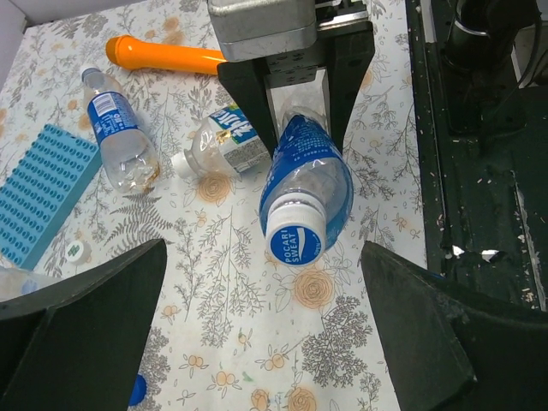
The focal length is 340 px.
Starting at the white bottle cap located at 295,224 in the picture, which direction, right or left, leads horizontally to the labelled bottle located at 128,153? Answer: left
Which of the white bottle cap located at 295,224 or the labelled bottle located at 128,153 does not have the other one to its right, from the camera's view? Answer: the white bottle cap
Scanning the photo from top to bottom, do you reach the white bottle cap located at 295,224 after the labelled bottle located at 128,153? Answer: yes
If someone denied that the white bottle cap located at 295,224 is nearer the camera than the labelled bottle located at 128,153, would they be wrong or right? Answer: wrong
